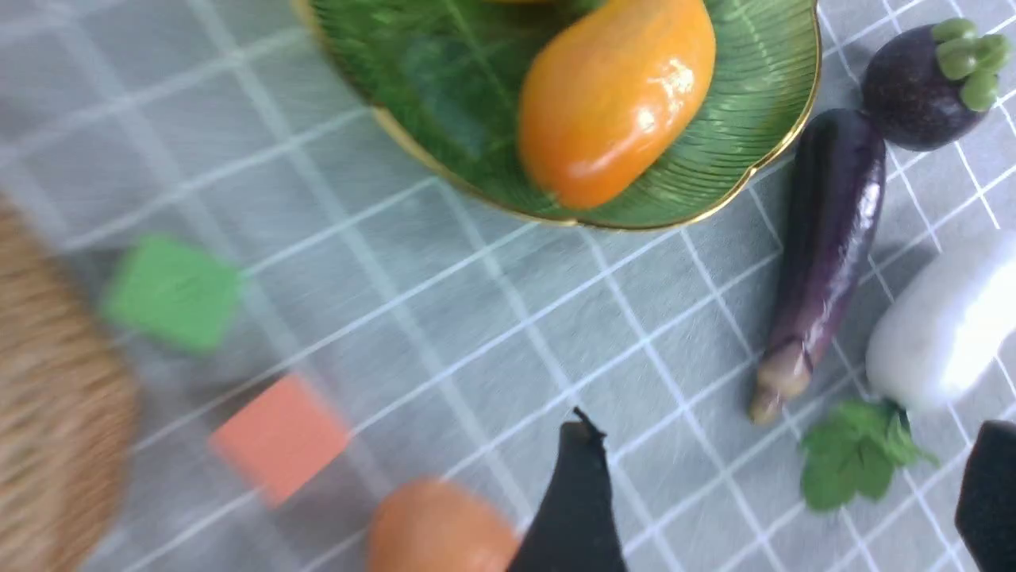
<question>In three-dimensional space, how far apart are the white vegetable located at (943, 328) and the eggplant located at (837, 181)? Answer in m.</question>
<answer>0.094 meters</answer>
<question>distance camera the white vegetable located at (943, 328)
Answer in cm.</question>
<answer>37.6 centimeters</answer>
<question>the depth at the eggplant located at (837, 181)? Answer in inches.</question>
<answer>15.0 inches</answer>
